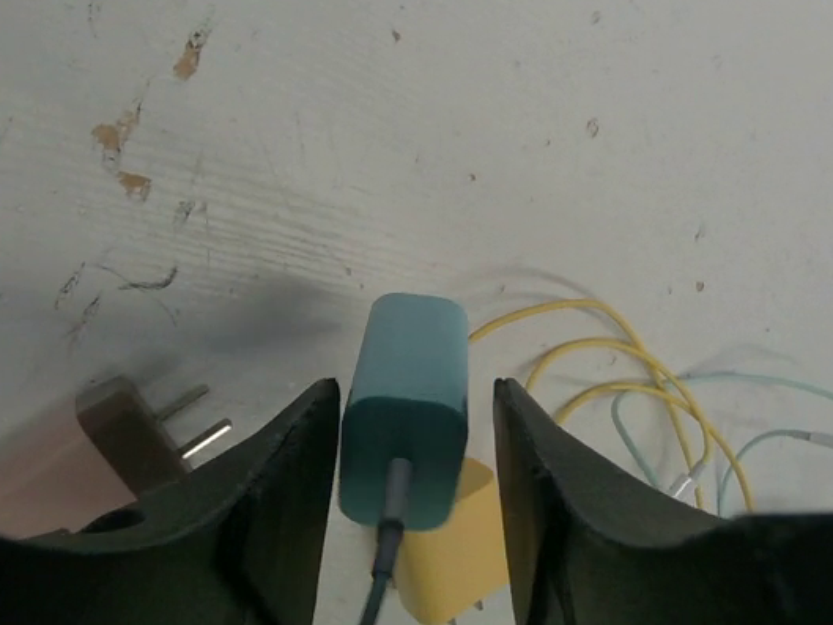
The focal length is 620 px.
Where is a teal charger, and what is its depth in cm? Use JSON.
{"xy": [405, 411], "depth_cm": 12.6}
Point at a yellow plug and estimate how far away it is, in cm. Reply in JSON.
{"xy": [451, 565], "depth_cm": 20.8}
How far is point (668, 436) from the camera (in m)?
0.31
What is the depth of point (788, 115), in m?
0.34
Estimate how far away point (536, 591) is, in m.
0.09
